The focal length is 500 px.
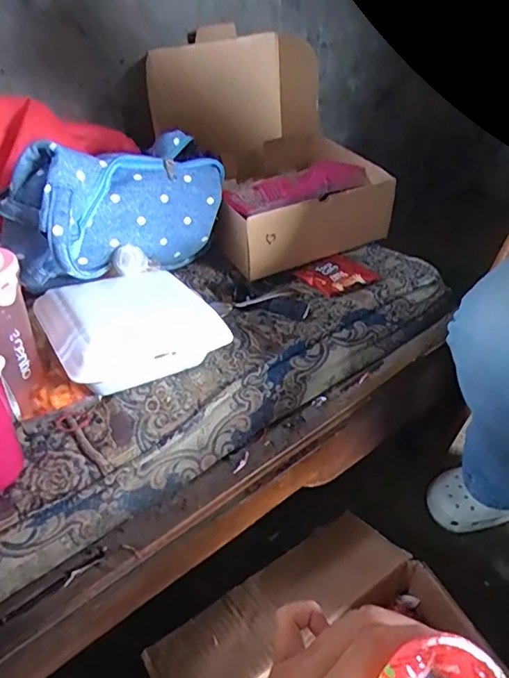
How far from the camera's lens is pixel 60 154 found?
56.5 cm

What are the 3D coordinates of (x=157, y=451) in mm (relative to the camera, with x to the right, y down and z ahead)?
(-99, 115, 511)

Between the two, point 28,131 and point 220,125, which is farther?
point 220,125

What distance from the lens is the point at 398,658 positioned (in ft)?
0.667

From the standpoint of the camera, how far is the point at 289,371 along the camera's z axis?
1.955ft

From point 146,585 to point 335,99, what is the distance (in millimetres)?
1115

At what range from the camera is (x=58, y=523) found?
461 mm

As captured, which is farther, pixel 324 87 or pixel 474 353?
pixel 324 87

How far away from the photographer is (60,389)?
550mm

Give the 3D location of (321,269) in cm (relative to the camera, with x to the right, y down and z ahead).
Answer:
(10.0, -10.3, 74.7)

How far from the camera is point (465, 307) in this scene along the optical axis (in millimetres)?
574

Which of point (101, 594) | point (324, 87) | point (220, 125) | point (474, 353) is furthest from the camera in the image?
point (324, 87)

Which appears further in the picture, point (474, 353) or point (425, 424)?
point (425, 424)

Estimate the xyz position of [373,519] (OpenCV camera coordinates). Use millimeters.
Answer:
(198, 302, 836)

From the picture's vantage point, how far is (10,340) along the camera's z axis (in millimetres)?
506

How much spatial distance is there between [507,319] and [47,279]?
52.9 cm

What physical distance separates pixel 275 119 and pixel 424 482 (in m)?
0.777

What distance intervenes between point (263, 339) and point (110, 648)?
468 millimetres

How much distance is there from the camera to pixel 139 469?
501 millimetres

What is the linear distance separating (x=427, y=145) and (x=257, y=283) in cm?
100.6

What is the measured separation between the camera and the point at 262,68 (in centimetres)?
98.6

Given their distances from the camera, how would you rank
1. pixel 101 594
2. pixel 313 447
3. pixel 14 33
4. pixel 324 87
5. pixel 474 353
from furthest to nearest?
1. pixel 324 87
2. pixel 14 33
3. pixel 313 447
4. pixel 474 353
5. pixel 101 594

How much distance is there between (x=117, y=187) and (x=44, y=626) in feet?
1.597
